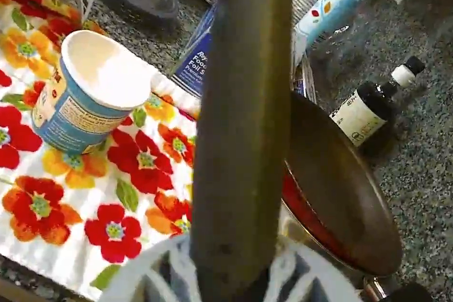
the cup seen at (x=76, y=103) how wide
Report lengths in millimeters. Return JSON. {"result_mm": 73}
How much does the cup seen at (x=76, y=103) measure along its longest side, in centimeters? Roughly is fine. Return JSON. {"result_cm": 12}
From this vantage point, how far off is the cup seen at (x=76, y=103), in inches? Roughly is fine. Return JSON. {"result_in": 15}
